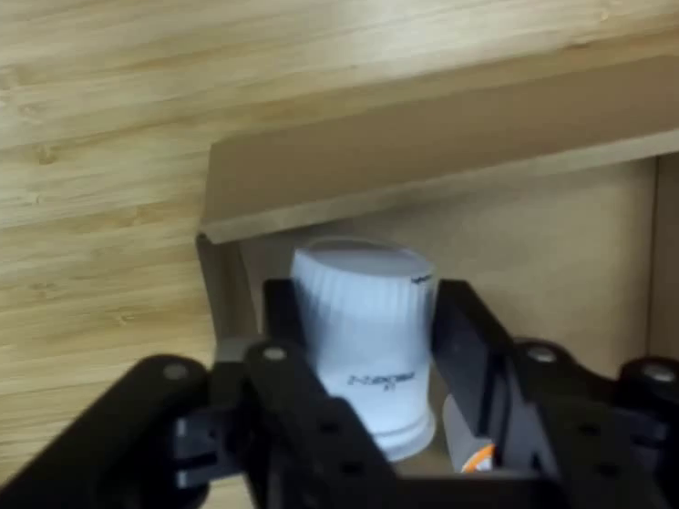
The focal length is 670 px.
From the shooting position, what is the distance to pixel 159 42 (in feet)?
0.67

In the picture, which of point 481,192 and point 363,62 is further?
point 481,192

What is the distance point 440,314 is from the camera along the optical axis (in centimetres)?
17.3

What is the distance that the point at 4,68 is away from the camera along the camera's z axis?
0.662ft

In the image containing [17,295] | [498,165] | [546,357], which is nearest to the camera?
[546,357]

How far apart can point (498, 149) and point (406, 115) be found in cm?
5.1

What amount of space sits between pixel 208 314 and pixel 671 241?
0.525ft

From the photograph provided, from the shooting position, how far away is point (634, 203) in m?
0.24

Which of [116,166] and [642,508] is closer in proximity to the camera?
[642,508]

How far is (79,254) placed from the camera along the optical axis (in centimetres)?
23.3

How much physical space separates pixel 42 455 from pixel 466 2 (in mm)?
179

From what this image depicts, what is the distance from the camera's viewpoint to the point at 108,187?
22.3cm

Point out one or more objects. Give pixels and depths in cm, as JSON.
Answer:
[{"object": "short white can", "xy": [373, 343], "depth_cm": 16.4}, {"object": "shallow brown cardboard box", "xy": [451, 142], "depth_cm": 17.5}]

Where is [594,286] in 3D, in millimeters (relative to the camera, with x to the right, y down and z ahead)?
(92, 11, 259)

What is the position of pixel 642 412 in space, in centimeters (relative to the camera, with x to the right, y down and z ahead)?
(5.2, 2.7, 12.4)

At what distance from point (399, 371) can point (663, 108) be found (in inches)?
3.48

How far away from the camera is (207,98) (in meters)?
0.21

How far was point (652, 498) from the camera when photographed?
88 mm
